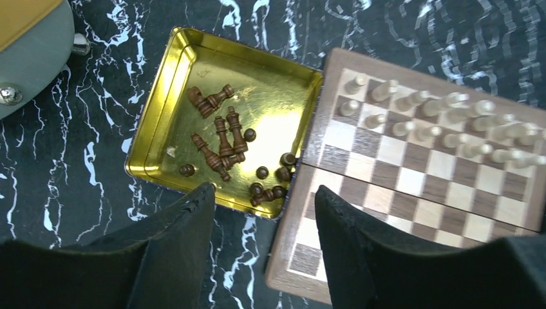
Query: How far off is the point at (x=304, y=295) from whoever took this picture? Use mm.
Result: 308 mm
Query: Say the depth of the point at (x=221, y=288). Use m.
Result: 0.330 m
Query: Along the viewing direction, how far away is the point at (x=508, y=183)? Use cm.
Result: 32.2 cm
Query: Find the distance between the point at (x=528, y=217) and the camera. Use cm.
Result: 32.1 cm
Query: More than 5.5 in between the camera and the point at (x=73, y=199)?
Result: yep
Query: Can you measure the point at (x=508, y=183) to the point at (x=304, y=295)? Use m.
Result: 0.271 m
